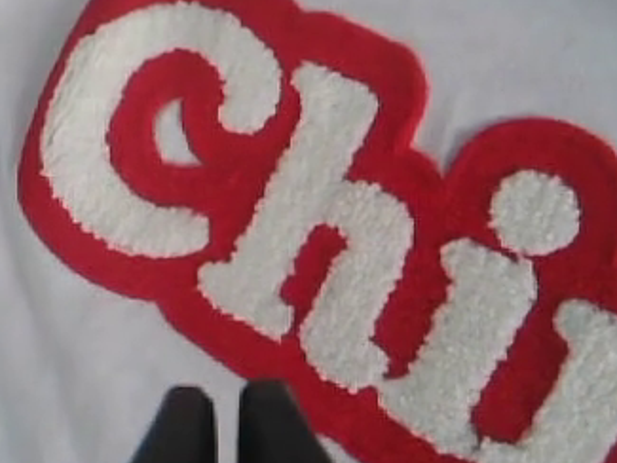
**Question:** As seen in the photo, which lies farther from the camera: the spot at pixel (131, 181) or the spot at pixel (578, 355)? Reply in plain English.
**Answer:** I think the spot at pixel (131, 181).

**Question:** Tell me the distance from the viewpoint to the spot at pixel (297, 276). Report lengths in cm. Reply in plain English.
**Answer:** Somewhere near 21.9 cm.

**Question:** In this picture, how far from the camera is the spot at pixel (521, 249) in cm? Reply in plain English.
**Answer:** Close to 20.2 cm.

